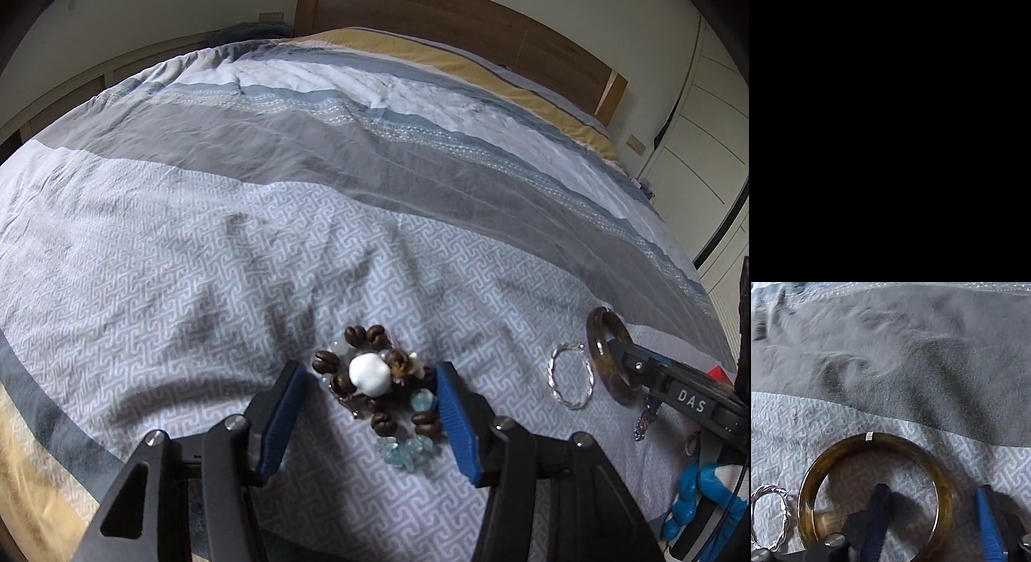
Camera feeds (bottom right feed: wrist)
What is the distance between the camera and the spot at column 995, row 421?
I'd say 11.5 centimetres.
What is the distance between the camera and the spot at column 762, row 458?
I'd say 14.9 centimetres.
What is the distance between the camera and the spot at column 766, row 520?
I'd say 12.6 centimetres.
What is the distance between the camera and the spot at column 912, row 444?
I'd say 11.7 centimetres.
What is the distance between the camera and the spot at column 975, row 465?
I'd say 10.7 centimetres.
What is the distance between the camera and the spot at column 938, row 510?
I'd say 10.0 centimetres.
